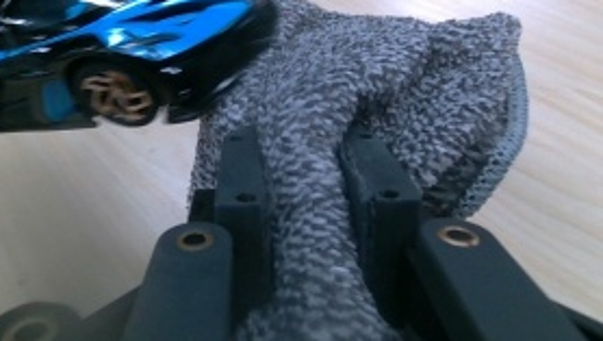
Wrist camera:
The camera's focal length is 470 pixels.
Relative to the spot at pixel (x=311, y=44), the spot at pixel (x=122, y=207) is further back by 0.11 m.
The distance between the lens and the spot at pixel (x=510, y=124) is 0.11 m.
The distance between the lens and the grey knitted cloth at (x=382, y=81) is 0.10 m.
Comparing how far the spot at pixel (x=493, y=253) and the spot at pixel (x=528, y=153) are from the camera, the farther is the spot at pixel (x=528, y=153).
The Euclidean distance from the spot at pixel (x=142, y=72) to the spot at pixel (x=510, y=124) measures 0.09 m.
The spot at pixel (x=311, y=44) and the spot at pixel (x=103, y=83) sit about 0.05 m from each other.
